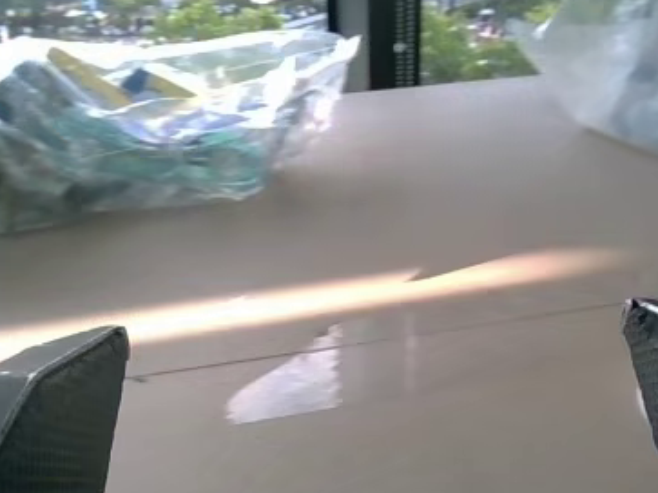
### Checking: how far is the spot at (11, 370) from my camera right now, in cm?
7.4 cm.

### Checking: how far is the spot at (48, 80) from my camera right now, in cm?
42.0 cm.

### Checking: how far is the spot at (555, 301) from my camera right now, in cm?
36.6 cm.

### Checking: how far is the spot at (406, 49) from my camera right now, in cm?
104.2 cm.

### Checking: how far is the spot at (265, 77) from my camera right now, in cm?
52.4 cm.

### Checking: how far is the spot at (249, 414) from my camera right now, in cm?
28.6 cm.

### What's the z-distance of the spot at (167, 98) from the camera, in cm?
46.6 cm.

